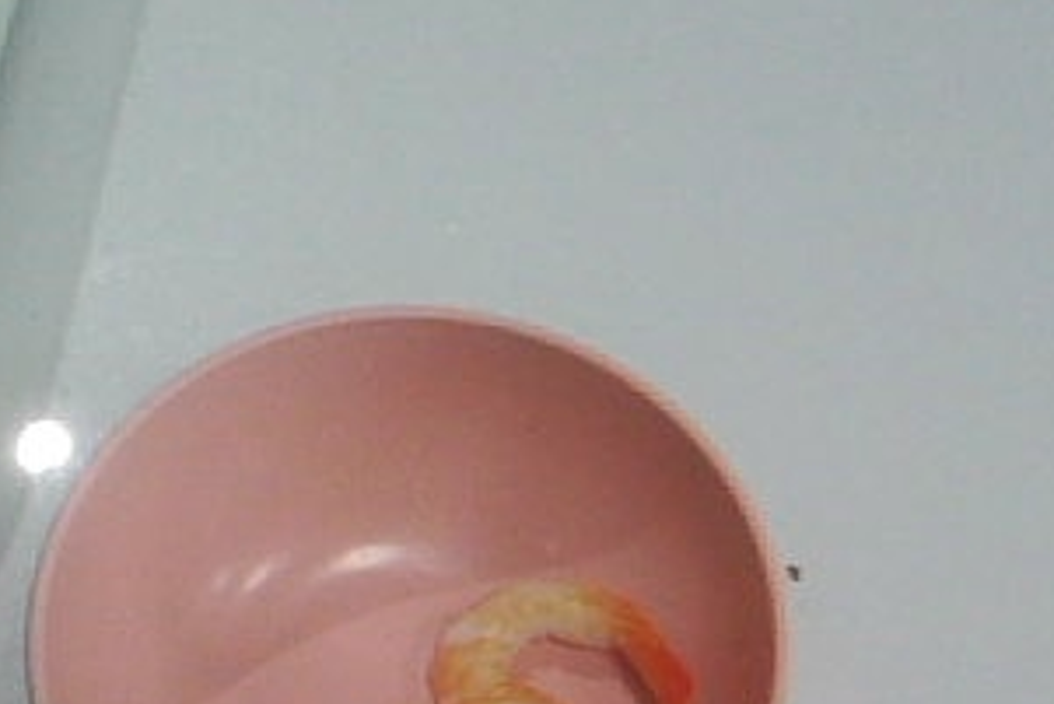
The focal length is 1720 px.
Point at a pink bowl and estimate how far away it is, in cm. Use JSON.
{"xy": [267, 544], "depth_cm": 35.2}
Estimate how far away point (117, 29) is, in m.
0.457
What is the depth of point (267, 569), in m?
0.354
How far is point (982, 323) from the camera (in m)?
0.405
